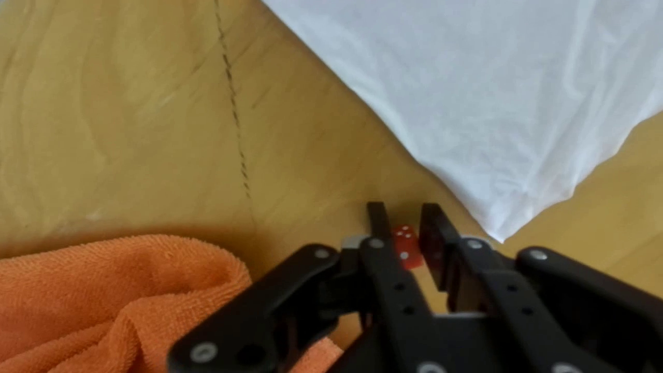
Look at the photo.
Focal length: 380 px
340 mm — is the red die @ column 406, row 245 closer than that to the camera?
yes
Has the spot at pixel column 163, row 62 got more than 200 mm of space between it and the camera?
no
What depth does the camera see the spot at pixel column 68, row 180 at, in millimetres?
about 169 mm
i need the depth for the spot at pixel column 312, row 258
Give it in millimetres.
about 116 mm
